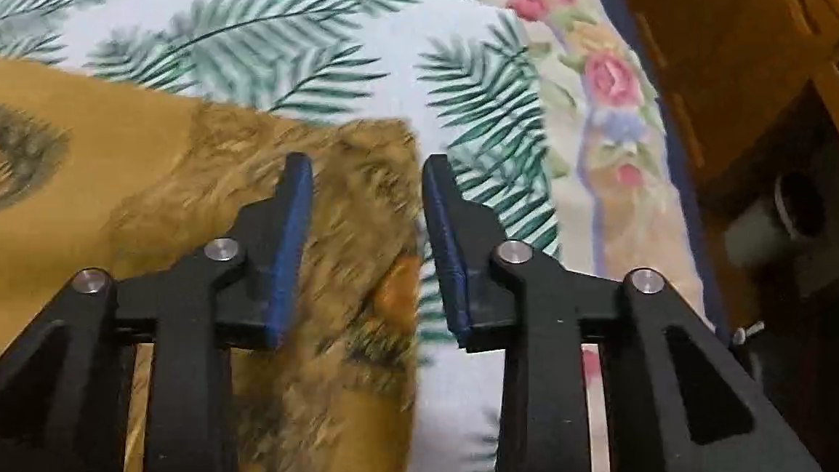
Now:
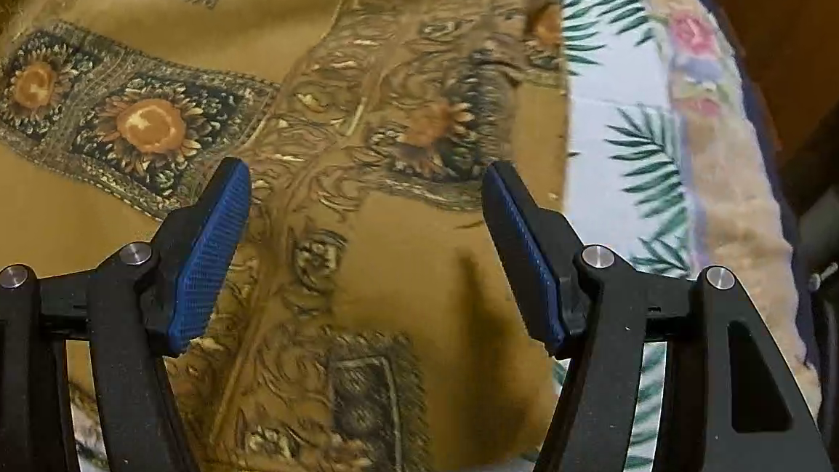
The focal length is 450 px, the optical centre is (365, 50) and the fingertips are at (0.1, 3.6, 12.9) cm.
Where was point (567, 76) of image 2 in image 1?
[416, 378]
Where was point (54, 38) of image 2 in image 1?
out of view
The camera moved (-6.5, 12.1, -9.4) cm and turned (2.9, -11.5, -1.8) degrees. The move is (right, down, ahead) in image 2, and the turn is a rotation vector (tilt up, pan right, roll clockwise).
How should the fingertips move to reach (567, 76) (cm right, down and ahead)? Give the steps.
Match in image 1: (416, 378)
Lens distortion: too large to triangulate
Estimated depth ≈ 22.1 cm
Right of the camera ≈ 10.7 cm
Down from the camera ≈ 1.4 cm
From the fingertips = (right, down, depth) - fingertips = (10.7, 1.4, 22.1) - (0.1, 3.6, 12.9) = (10.6, -2.2, 9.2) cm
Between the fingers? no
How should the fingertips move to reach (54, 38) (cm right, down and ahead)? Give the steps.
Match in image 1: out of view, so can't triangulate
Estimated depth ≈ 23.2 cm
Right of the camera ≈ -19.4 cm
Down from the camera ≈ -0.8 cm
From the fingertips = (right, down, depth) - fingertips = (-19.4, -0.8, 23.2) - (0.1, 3.6, 12.9) = (-19.5, -4.4, 10.3) cm
Between the fingers? no
